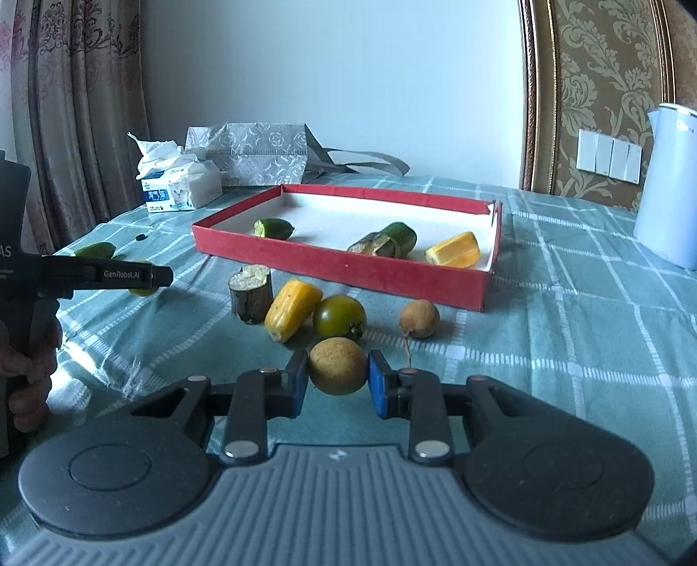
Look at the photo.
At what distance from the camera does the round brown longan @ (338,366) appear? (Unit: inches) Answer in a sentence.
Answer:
The camera is separated from the round brown longan @ (338,366) by 4.9 in.
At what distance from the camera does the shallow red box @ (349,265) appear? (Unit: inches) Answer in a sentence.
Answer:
The camera is separated from the shallow red box @ (349,265) by 10.4 in.
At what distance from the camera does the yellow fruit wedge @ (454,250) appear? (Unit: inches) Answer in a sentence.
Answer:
The camera is separated from the yellow fruit wedge @ (454,250) by 11.1 in.
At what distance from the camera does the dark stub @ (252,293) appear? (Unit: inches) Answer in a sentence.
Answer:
The camera is separated from the dark stub @ (252,293) by 9.2 in.
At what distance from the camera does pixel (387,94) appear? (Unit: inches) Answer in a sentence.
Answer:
The camera is separated from pixel (387,94) by 27.8 in.
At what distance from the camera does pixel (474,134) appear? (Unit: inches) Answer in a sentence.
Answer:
The camera is separated from pixel (474,134) by 26.4 in.
